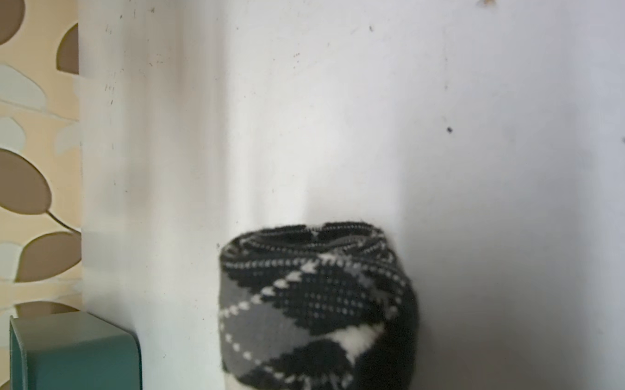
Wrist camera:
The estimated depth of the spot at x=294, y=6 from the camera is 6 inches.
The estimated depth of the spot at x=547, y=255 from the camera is 3 inches.
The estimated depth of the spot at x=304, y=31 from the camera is 6 inches.
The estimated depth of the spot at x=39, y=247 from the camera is 22 inches.
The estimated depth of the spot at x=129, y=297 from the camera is 14 inches.
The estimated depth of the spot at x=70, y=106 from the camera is 24 inches.
